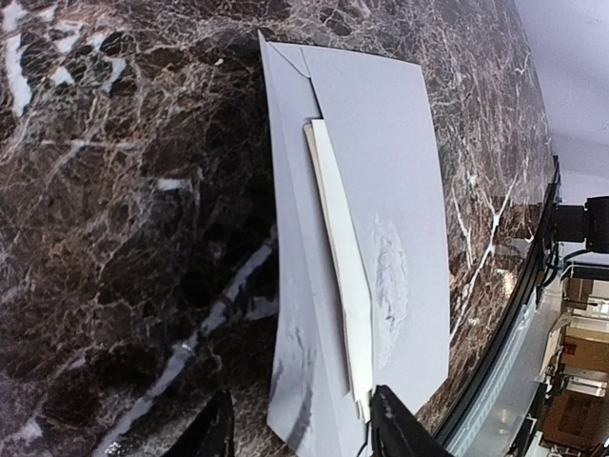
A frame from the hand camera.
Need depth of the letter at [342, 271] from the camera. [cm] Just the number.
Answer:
13.4
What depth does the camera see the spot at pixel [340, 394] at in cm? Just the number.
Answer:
14.0
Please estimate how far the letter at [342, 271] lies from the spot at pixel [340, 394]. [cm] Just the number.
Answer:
6.1
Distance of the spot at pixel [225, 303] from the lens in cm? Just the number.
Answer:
10.8
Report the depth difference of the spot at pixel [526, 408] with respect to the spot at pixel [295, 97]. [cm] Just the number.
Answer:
41.3
